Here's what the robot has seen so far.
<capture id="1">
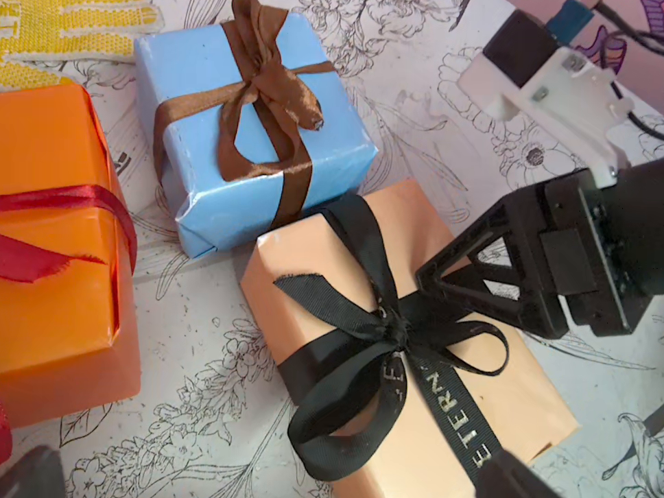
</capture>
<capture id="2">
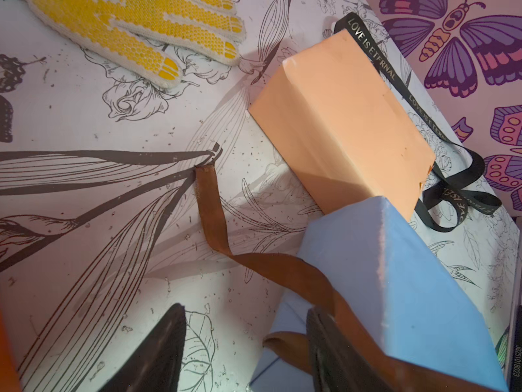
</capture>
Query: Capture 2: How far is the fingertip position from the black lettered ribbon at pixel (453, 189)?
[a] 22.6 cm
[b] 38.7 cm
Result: [b] 38.7 cm
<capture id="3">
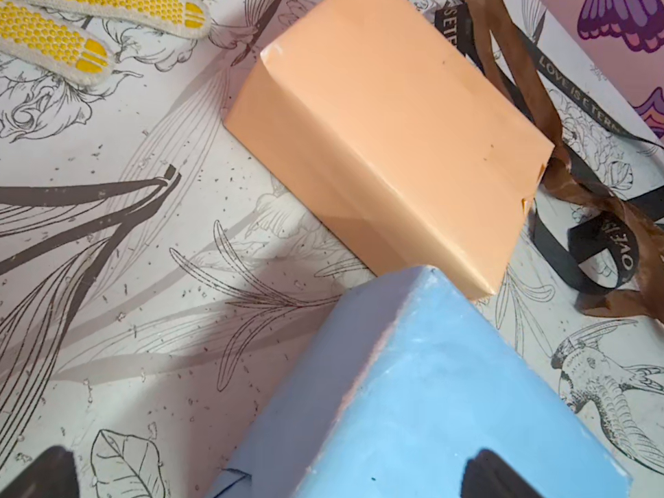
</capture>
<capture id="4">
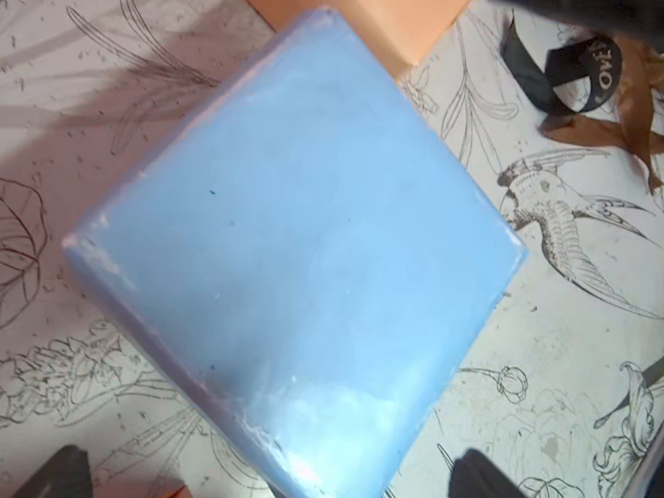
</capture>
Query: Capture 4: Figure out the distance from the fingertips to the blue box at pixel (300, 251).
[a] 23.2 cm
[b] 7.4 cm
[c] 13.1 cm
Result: [b] 7.4 cm
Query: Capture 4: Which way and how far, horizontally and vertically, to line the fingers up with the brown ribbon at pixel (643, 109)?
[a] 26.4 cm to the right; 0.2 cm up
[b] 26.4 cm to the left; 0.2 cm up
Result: [a] 26.4 cm to the right; 0.2 cm up
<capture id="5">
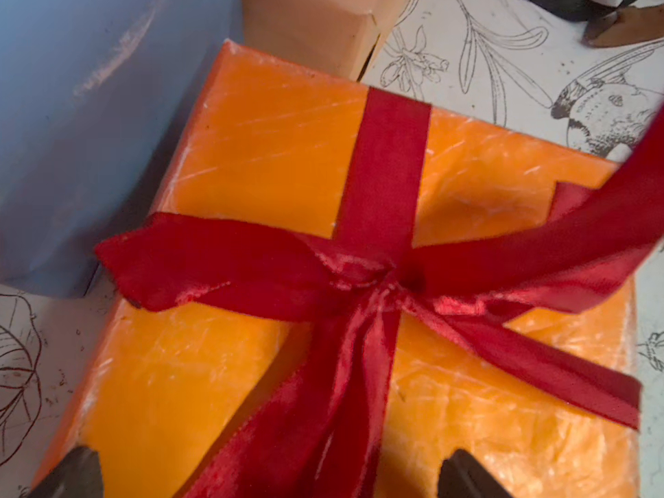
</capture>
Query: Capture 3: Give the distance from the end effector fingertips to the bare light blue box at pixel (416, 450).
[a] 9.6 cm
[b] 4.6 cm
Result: [a] 9.6 cm
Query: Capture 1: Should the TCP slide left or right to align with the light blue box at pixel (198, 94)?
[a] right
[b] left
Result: [b] left
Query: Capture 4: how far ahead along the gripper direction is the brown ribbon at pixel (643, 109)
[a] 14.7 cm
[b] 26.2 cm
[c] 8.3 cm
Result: [b] 26.2 cm
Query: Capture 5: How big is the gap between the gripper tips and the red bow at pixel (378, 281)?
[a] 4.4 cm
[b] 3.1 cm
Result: [a] 4.4 cm
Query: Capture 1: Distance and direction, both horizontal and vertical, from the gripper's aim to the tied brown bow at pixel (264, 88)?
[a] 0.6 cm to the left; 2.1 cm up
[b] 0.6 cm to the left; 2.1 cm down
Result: [a] 0.6 cm to the left; 2.1 cm up
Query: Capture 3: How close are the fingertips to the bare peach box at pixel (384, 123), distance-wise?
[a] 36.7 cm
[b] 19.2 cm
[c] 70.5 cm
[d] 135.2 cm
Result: [b] 19.2 cm
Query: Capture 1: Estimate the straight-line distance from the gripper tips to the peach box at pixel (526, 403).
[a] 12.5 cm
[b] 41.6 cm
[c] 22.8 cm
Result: [c] 22.8 cm
